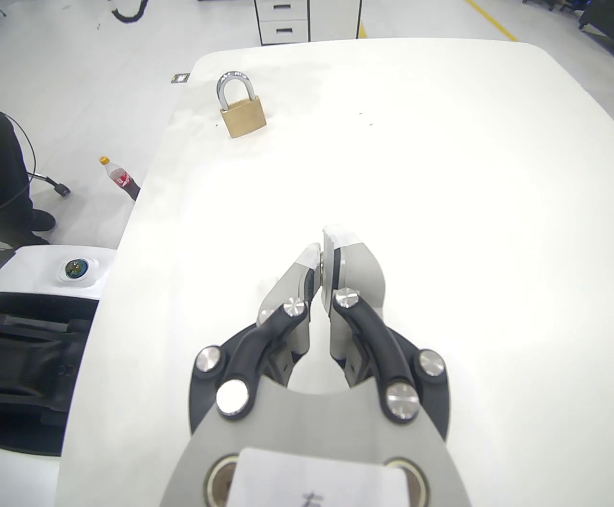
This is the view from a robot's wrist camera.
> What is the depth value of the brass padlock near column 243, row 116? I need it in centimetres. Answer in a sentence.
Seen from the camera, the brass padlock near column 243, row 116 lies at a depth of 25.3 centimetres.
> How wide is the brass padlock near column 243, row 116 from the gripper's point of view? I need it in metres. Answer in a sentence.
Width-wise, the brass padlock near column 243, row 116 comes in at 0.041 metres.
